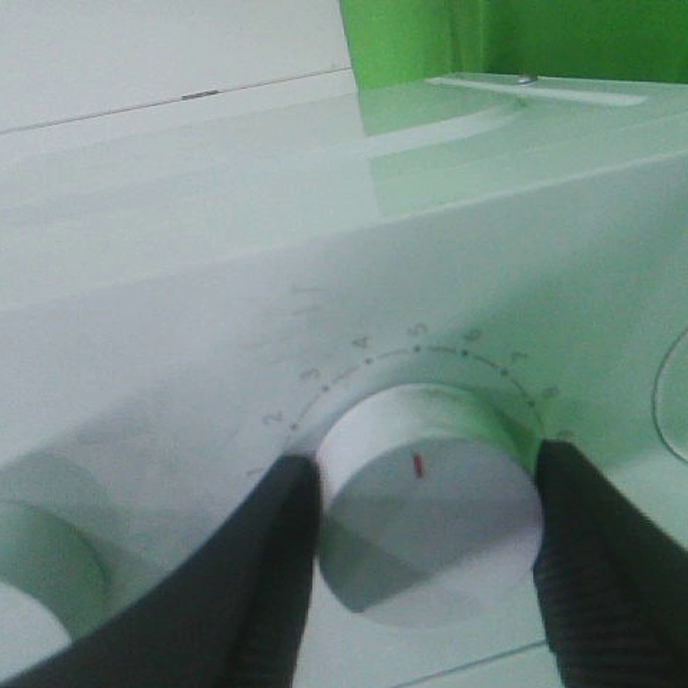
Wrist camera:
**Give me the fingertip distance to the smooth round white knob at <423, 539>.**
1.1 cm.

